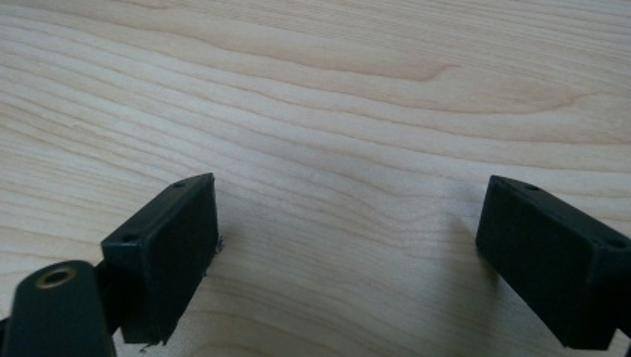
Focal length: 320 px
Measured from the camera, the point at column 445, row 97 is 12.9 cm away.
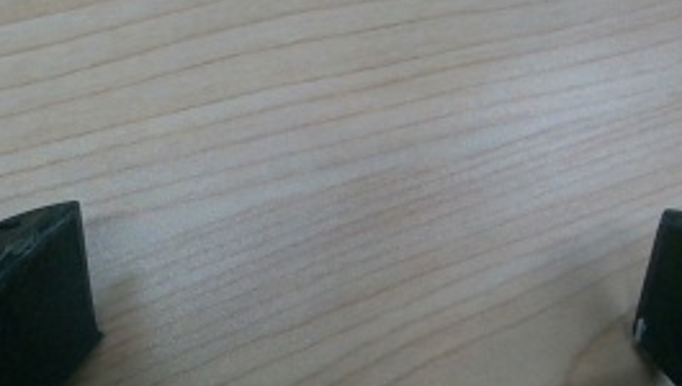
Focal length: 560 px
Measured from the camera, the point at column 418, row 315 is 9.9 cm away.
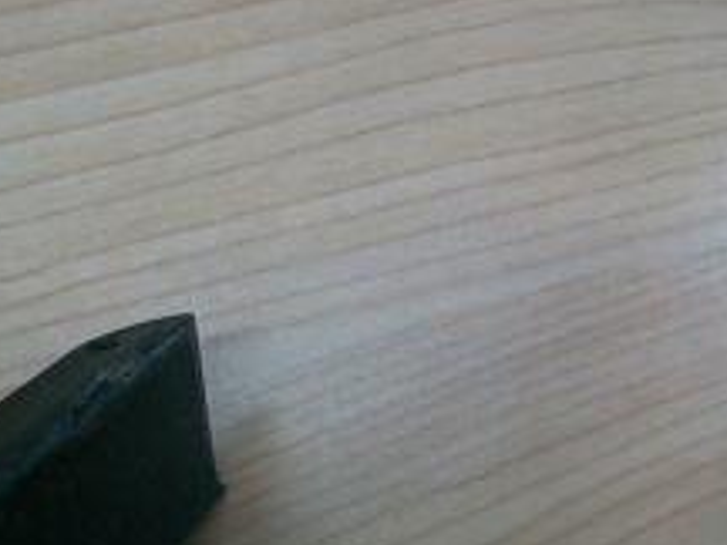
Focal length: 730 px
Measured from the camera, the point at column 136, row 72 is 13.6 cm away.
